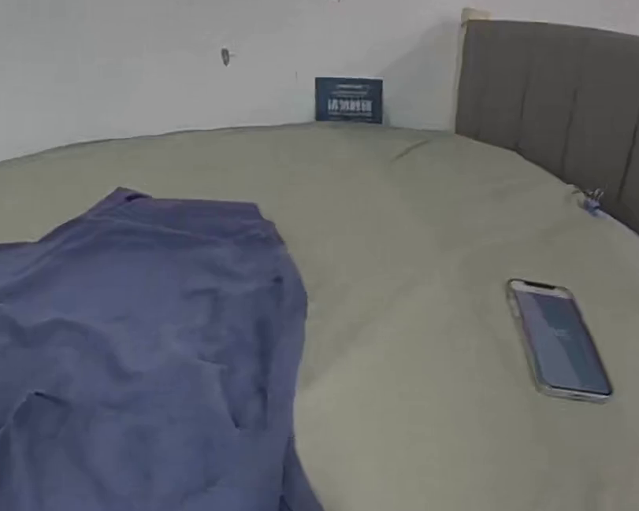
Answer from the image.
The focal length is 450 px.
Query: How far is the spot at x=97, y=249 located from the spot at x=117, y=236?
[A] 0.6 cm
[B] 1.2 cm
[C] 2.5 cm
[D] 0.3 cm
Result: [C]
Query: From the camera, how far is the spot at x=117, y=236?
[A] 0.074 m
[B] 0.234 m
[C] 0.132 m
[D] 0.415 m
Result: [D]
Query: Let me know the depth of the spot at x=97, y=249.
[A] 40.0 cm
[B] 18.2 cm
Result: [A]
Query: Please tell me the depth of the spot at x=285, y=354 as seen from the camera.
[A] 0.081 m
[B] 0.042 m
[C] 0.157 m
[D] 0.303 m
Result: [D]
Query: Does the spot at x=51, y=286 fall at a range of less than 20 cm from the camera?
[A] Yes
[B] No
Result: [B]
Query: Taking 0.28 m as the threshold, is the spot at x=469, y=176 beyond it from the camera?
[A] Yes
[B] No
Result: [A]
